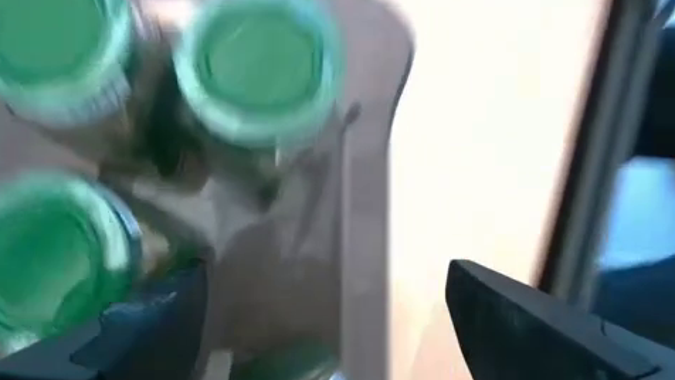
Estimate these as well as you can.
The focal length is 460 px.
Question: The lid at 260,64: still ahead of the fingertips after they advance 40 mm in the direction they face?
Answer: no

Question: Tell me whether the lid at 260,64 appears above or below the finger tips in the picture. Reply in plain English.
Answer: In the picture, the lid at 260,64 is above the finger tips.

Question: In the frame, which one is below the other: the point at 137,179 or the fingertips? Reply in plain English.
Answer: In the frame, the fingertips are below the point at 137,179.

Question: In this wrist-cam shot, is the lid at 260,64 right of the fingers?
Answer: no

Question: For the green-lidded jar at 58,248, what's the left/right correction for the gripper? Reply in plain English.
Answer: The sideways correction needed to align the end effector with the green-lidded jar at 58,248 is 6.0 cm to the left.

